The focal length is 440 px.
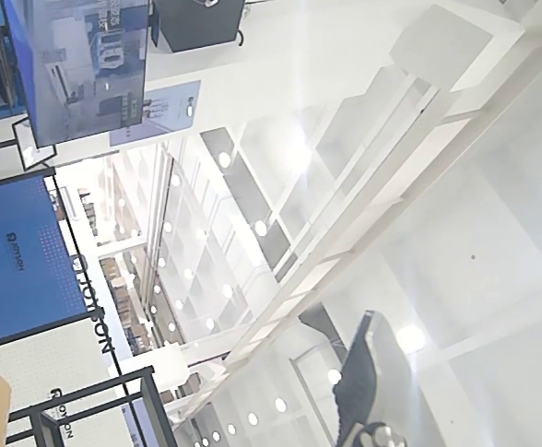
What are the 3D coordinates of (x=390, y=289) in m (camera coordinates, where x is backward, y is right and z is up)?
(-5.463, 1.332, -0.769)

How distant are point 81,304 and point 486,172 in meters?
3.88

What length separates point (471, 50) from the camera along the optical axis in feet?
12.85

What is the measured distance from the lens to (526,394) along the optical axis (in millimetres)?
4473

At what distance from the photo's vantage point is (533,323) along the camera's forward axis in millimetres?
4453

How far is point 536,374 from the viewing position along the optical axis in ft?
14.51

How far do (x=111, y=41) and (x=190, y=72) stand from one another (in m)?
0.92

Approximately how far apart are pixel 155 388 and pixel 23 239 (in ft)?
9.15

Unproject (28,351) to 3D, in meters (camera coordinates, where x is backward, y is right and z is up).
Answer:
(-2.916, -1.783, -0.934)

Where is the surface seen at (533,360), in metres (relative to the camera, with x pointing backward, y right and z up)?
(-4.458, 2.341, -1.248)

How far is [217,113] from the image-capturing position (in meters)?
4.10

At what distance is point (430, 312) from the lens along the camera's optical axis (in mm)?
5132

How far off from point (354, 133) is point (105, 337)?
332.2 centimetres

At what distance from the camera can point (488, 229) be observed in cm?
473.3

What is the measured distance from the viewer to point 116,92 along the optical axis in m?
2.94

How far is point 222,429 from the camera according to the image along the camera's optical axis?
20.336 feet
